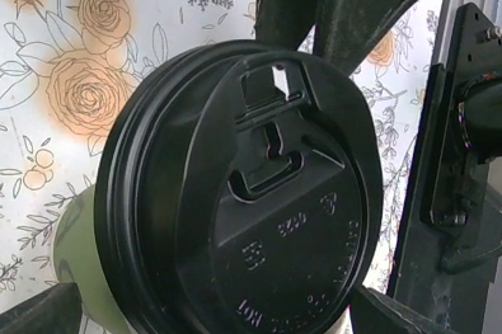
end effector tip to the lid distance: 4 cm
